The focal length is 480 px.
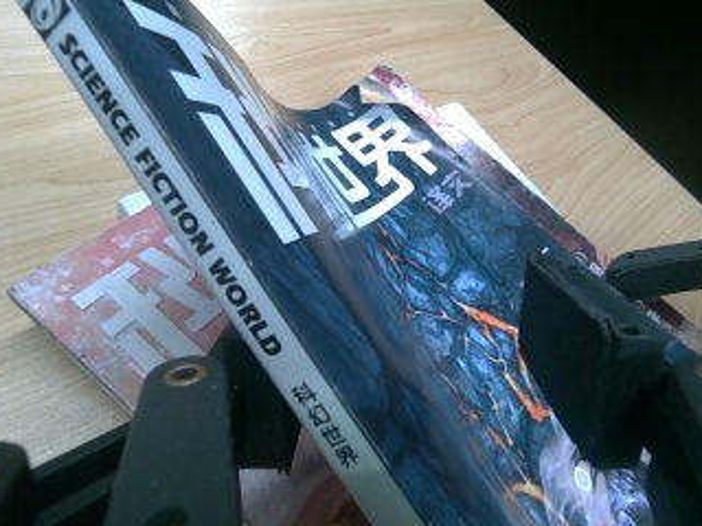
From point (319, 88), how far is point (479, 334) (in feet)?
0.548

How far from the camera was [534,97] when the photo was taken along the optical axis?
0.340 metres

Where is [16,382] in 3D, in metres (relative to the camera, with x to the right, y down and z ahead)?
(-0.098, 0.035, 0.142)

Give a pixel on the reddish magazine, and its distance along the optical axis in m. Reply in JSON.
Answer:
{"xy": [126, 299], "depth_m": 0.141}

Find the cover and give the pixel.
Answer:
(387, 288)

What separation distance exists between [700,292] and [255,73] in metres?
0.292

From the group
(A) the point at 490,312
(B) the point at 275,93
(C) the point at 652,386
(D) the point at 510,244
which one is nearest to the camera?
(C) the point at 652,386

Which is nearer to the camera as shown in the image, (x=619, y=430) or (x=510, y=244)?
(x=619, y=430)

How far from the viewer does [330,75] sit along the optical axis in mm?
272

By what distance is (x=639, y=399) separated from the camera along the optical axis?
0.070 m

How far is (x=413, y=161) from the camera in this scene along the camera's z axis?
19.9cm

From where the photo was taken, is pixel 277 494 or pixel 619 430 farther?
pixel 277 494

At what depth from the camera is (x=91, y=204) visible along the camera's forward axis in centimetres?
18.0

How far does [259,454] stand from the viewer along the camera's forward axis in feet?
0.259

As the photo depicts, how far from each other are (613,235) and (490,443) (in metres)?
0.194

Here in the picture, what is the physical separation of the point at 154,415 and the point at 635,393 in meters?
0.068

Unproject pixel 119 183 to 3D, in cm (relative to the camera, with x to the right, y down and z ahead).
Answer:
(-9.1, -3.1, 18.9)

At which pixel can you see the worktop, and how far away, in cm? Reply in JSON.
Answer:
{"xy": [1, 132], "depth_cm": 18.4}

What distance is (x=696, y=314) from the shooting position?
26.8cm

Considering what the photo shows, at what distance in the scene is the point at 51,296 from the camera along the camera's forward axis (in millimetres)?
136
